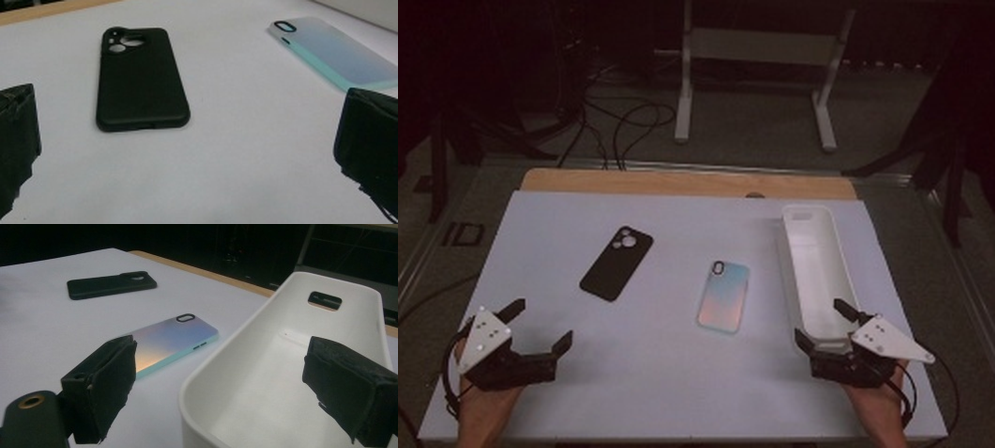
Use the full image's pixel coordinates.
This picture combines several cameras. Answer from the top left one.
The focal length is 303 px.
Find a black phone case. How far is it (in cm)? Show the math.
Position in the image: (139, 78)
Edge pixels: (99, 79), (180, 79)
Apparent size = 180 - 99 = 81 px
Real size ~ 7.5 cm
Distance from the camera = focal length * real size / apparent size = 303 * 7.5 / 81 = 28.1 cm
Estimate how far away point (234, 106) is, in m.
0.27
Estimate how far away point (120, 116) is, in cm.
24.4
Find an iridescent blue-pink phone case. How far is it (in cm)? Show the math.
Position in the image: (338, 52)
Edge pixels: (278, 21), (385, 88)
Apparent size = sqrt((385 - 278)**2 + (88 - 21)**2) = 126 px
Real size ~ 14.3 cm
Distance from the camera = focal length * real size / apparent size = 303 * 14.3 / 126 = 34.4 cm
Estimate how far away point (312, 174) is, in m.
0.21
